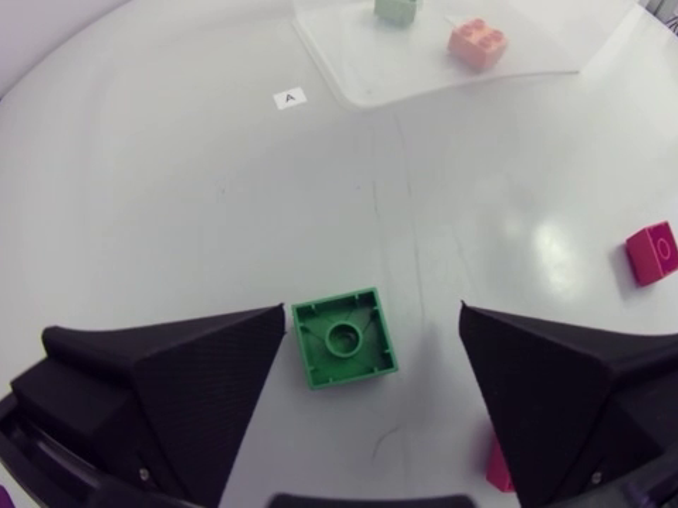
Question: In this image, is the green brick at (x=343, y=339) over 170 mm away from the camera?
Answer: No

Question: What's the camera depth reading for pixel (x=372, y=219)? Tell me briefly.
Answer: Looks like 148 mm.

Question: hey which is further back, pixel (x=439, y=373) or pixel (x=211, y=229)
Tell me briefly.
Answer: Looks like pixel (x=211, y=229).

Question: I'm wondering how far pixel (x=352, y=122) is from the green brick at (x=343, y=339). Answer in a sentence.
Answer: It's about 118 mm.

Question: In this image, is pixel (x=497, y=215) over 61 mm away from the camera?
Answer: Yes

Question: What distance separates pixel (x=609, y=304) from the camera? Tell me briefly.
Answer: 126 mm from the camera.

